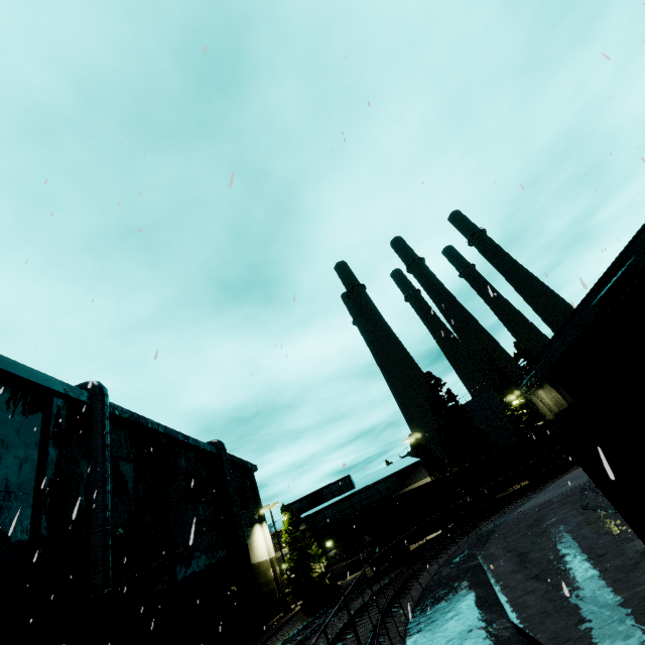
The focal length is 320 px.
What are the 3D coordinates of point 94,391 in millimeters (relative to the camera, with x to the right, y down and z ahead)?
(-13758, 4161, 19438)

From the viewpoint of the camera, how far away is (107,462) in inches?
686

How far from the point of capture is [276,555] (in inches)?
1587

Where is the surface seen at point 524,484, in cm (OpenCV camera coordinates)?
(2561, 2050, 4088)

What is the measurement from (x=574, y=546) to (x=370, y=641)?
691cm

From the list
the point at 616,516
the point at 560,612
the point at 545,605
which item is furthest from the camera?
the point at 616,516

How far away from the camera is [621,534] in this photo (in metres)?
9.00

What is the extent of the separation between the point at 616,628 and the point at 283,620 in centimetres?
3114

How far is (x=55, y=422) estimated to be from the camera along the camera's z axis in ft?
56.3

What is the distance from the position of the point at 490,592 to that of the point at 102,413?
20378mm

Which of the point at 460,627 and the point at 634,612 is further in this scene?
the point at 460,627

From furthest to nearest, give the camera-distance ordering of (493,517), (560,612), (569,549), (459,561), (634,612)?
(493,517), (459,561), (569,549), (560,612), (634,612)

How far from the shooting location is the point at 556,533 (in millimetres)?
12211

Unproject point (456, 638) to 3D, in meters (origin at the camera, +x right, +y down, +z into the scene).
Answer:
(3.39, 8.03, 8.20)

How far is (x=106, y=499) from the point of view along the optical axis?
1631 cm

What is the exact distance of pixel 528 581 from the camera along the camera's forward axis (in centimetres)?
902

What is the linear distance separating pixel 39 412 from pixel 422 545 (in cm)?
3130

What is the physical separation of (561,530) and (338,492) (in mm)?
37639

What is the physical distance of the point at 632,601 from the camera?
575 cm

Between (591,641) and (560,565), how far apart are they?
4594mm

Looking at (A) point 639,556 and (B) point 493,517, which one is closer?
(A) point 639,556

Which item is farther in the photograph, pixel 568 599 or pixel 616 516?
pixel 616 516

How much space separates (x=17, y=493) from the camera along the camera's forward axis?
1436 centimetres
